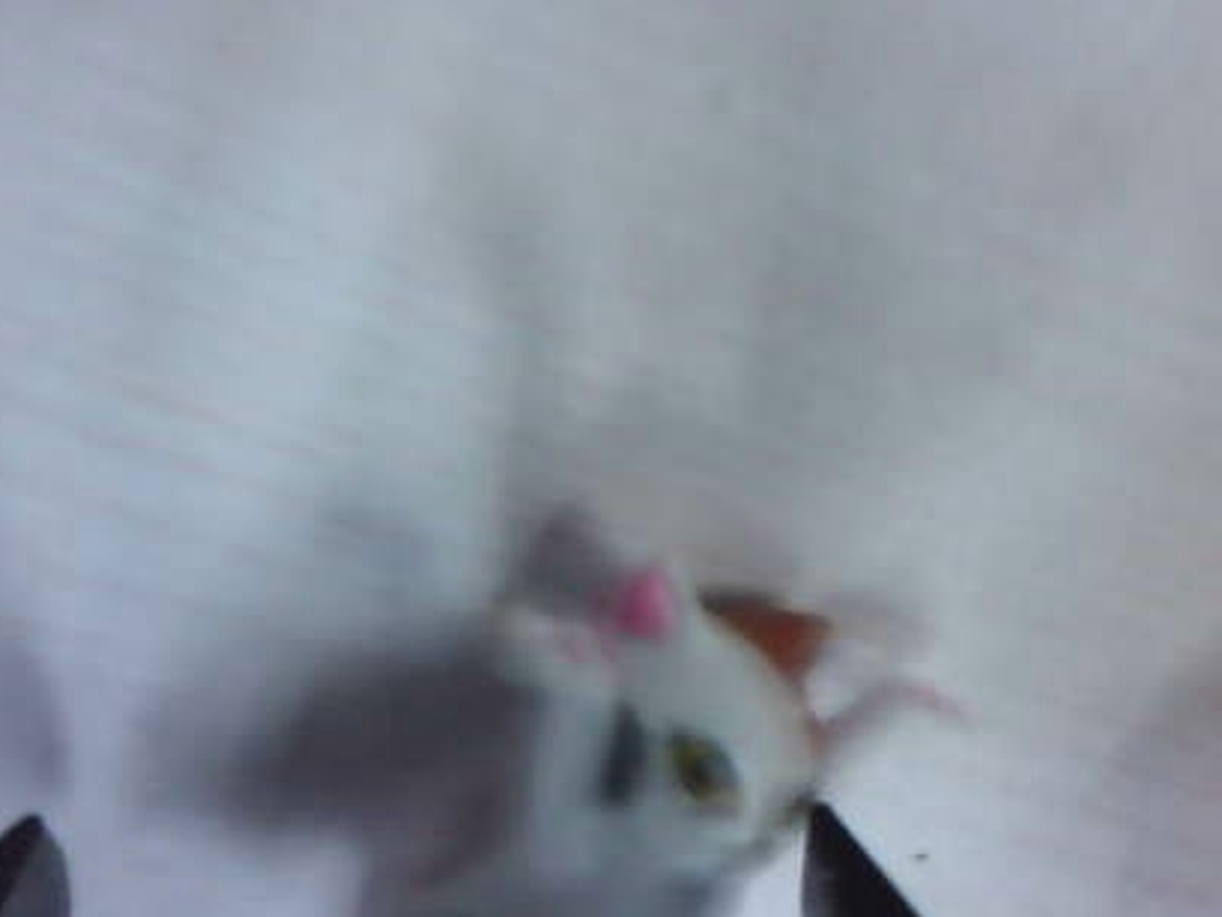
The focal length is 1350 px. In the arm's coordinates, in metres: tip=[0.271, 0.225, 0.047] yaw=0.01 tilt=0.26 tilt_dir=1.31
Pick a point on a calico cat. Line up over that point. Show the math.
Calico cat: at (676, 754)
Spot straight below the gripper: (449, 708)
Error right in the picture ≈ 0.018 m
Error up in the picture ≈ -0.002 m
Picture right, in the arm's axes = (cos(yaw), sin(yaw)) = (cos(0.01), sin(0.01)) = (1.000, 0.010)
Picture up, in the arm's axes = (-sin(yaw), cos(yaw)) = (-0.010, 1.000)
Move = error right × picture right + error up × picture up = 0.018 × (1.000, 0.010) + (-0.002) × (-0.010, 1.000) = (0.018, -0.002) m
New position = tip + move = (0.271, 0.225) + (0.018, -0.002) = (0.289, 0.223) m
Length of the move = √(0.018² + (-0.002)²) = 0.018 m
Already lined up (within 0.02 m)? 0.018 < 0.02, so yes
